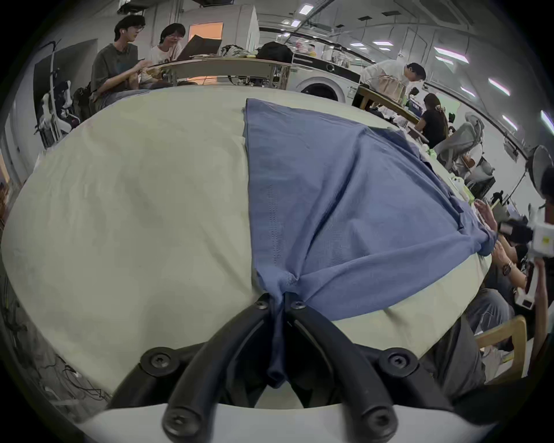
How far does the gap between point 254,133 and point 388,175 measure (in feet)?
0.844

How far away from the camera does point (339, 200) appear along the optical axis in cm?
19.6

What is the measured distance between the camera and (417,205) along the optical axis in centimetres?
23.2

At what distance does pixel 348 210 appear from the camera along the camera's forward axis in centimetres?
18.7

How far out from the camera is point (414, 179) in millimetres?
290

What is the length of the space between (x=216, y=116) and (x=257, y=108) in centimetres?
9.2

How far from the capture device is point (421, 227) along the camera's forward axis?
0.662 feet

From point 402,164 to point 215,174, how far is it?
16.01 inches

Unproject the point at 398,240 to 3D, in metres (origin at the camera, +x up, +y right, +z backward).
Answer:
(-0.025, 0.159, -0.177)

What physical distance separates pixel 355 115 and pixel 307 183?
0.644 meters

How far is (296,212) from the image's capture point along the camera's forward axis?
16.9 cm

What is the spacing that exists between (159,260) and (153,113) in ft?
1.289

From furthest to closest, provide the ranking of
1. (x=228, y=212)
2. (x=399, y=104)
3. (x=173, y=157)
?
(x=399, y=104), (x=173, y=157), (x=228, y=212)

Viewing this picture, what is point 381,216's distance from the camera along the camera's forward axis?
196 mm

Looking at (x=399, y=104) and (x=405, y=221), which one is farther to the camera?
(x=399, y=104)

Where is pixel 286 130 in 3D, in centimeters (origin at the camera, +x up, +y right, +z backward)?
(15.3, 1.5, -24.8)

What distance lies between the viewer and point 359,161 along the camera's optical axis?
10.15 inches

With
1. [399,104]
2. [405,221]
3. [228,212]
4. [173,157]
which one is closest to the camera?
[228,212]

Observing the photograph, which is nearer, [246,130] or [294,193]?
[294,193]

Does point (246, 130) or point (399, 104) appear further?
point (399, 104)

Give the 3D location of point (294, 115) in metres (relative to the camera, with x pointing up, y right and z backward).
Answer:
(0.226, 0.037, -0.300)

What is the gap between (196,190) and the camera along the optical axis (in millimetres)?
139

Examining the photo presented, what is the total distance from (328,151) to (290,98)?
0.464 metres
